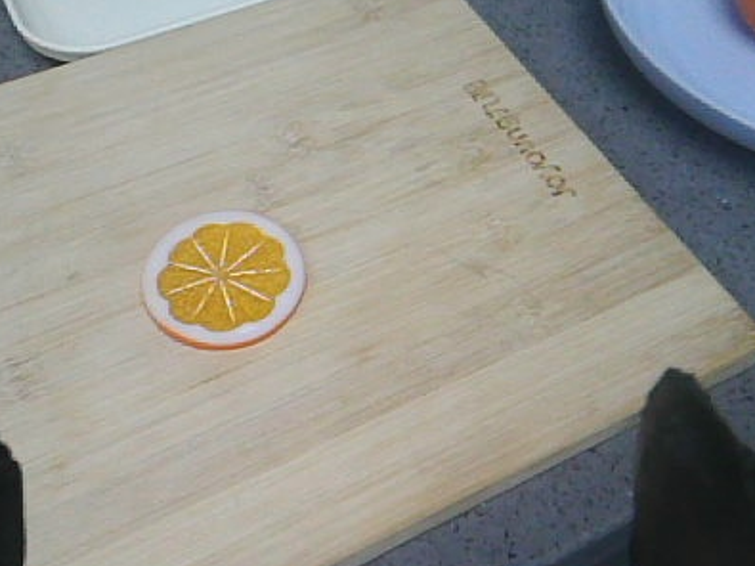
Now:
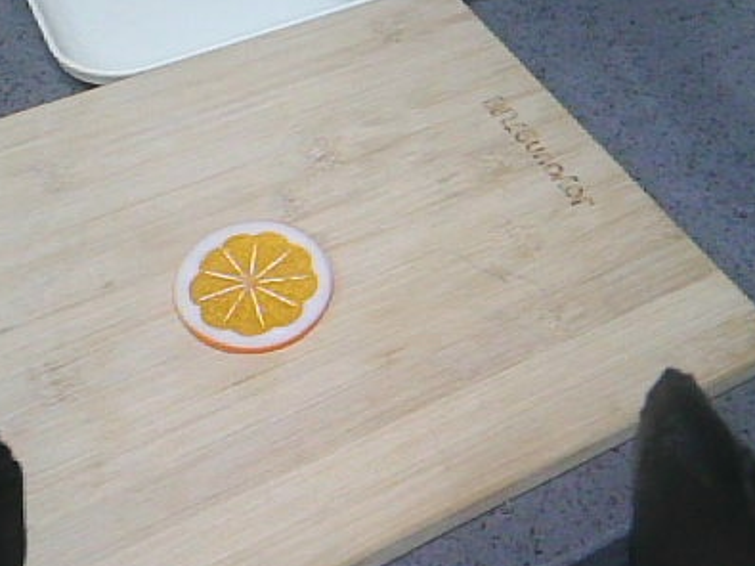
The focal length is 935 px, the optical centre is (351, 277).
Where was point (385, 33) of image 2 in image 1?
[363, 10]
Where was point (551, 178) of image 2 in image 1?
[532, 168]
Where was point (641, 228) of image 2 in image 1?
[623, 220]
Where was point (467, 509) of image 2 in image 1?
[441, 513]
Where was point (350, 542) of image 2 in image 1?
[321, 547]
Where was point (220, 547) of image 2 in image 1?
[187, 553]
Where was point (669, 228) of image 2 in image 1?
[652, 221]
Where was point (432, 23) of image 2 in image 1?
[413, 1]
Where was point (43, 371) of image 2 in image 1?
[5, 367]
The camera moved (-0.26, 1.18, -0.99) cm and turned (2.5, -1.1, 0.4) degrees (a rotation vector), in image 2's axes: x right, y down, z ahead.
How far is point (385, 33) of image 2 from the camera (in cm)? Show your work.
Same point in image 1: (363, 10)
Lens distortion: small
Without the rotation = (363, 10) rotated by (-2.5, 1.1, -0.4) degrees = (379, 53)
Shift in y = 53 - 33 = 20 px
Pixels from centre = 53 - 277 = -224 px
Depth = (focal length · move down - pixels from centre · move ahead) / shift = (935 · 1.18 - (-224) · (-0.99)) / 20 = (1103.3 - 221.76) / 20 = 881.54 / 20 = 44.1 cm
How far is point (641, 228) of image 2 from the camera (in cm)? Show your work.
Same point in image 1: (623, 220)
Lens distortion: small
Without the rotation = (623, 220) rotated by (-2.5, 1.1, -0.4) degrees = (642, 259)
Shift in y = 259 - 228 = 31 px
Pixels from centre = 259 - 277 = -18 px
Depth = (focal length · move down - pixels from centre · move ahead) / shift = (935 · 1.18 - (-18) · (-0.99)) / 31 = (1103.3 - 17.82) / 31 = 1085.48 / 31 = 35.0 cm
